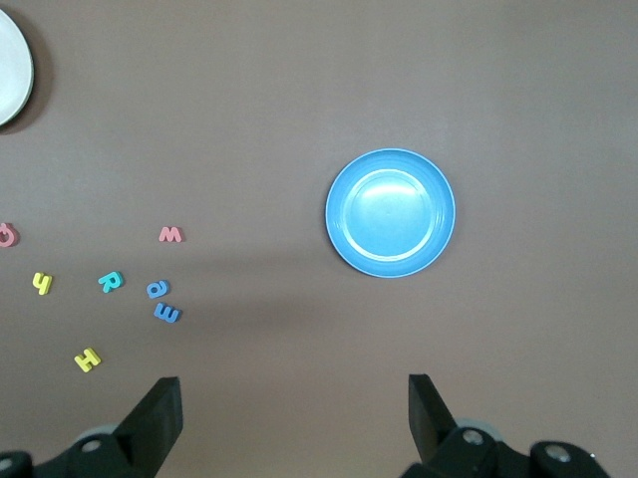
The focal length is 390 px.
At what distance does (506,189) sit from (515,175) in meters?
0.026

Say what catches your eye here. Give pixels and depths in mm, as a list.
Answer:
- blue plate [390,213]: 612 mm

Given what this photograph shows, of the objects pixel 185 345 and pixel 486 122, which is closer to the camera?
pixel 486 122

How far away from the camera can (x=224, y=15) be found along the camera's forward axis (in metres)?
0.590

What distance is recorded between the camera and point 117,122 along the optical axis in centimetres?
60.8

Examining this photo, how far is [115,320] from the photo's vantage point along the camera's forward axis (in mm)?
640

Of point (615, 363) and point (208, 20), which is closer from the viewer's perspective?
point (208, 20)

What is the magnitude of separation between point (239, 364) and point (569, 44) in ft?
2.395

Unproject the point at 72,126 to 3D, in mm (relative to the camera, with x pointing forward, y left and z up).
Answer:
(609, 397, 182)

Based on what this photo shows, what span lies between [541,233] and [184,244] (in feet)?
1.893

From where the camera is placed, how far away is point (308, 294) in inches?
24.84

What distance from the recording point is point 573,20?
584mm

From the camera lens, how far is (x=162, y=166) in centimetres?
61.4

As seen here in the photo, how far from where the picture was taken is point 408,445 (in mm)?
655

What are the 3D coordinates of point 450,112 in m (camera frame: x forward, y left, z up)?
(0.600, -0.201, 0.201)

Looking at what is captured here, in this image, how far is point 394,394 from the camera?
0.646m

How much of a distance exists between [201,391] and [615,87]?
2.709ft
